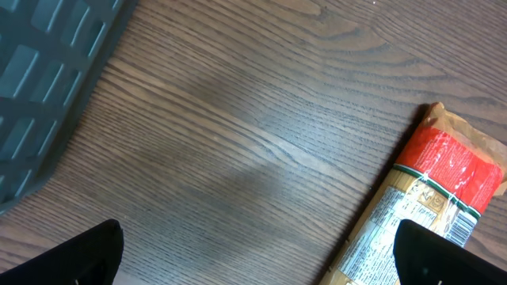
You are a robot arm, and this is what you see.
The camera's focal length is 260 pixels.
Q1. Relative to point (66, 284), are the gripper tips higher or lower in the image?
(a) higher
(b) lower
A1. a

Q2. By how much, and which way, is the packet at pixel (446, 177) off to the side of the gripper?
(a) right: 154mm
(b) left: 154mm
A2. a

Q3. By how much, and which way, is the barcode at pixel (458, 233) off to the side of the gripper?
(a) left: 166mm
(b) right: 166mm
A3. b

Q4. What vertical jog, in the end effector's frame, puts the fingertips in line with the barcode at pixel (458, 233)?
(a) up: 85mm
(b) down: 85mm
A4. b

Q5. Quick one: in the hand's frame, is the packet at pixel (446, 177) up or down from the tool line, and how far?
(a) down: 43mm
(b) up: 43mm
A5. a

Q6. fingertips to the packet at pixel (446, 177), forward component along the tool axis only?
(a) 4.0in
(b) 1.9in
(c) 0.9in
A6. a

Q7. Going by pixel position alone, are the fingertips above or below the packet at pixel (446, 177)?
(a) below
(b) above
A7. a

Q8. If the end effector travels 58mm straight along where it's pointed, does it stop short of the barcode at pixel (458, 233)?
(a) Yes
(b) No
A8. a

